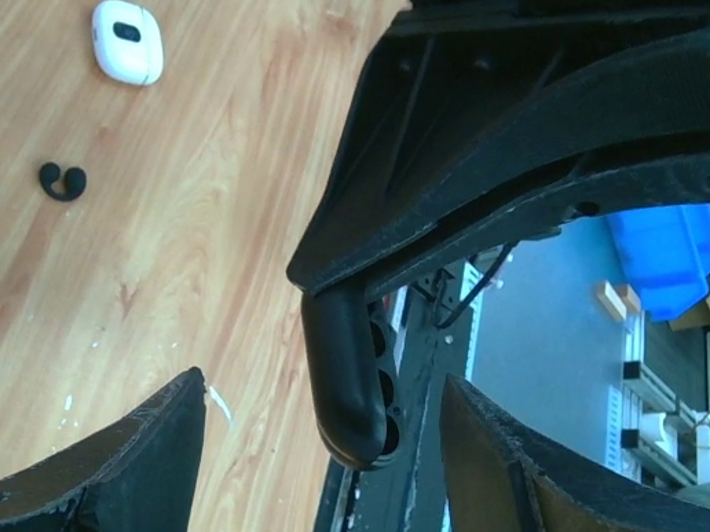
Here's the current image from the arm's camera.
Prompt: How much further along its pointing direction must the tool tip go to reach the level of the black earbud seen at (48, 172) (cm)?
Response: 21.0 centimetres more.

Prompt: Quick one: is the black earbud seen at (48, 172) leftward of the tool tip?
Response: Yep.

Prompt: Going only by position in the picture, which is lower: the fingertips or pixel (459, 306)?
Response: In the picture, the fingertips appear lower than pixel (459, 306).

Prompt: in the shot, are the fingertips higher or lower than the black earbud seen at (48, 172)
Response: In the shot, the fingertips appear lower than the black earbud seen at (48, 172).

